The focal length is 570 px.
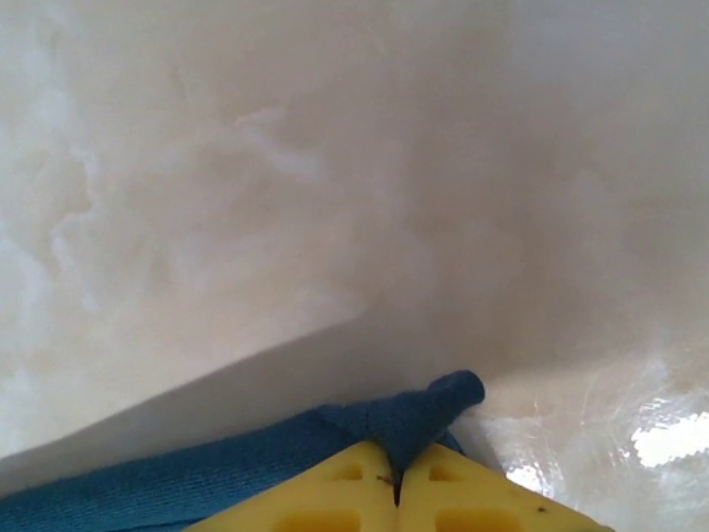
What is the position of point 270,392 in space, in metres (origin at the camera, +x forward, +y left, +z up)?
(0.115, 0.017, -0.025)

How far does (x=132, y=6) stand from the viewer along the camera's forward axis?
0.328ft

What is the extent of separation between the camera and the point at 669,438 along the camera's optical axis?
100 millimetres

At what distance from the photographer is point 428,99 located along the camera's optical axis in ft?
0.307

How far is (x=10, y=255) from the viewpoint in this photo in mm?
119

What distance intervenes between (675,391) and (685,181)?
0.038m

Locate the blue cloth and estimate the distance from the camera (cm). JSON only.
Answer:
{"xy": [432, 406], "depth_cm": 9.7}

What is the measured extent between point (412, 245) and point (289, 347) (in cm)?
3.2

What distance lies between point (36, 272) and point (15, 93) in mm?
35

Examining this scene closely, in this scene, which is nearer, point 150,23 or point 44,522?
point 150,23

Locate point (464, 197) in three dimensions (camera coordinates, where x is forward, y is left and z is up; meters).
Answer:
(0.097, -0.019, 0.012)

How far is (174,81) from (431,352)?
0.067 metres

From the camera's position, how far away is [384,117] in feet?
0.314

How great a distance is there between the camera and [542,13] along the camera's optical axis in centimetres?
8.6

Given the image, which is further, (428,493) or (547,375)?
(547,375)

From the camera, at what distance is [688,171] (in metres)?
0.088

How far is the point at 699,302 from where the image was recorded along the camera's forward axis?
0.304 feet
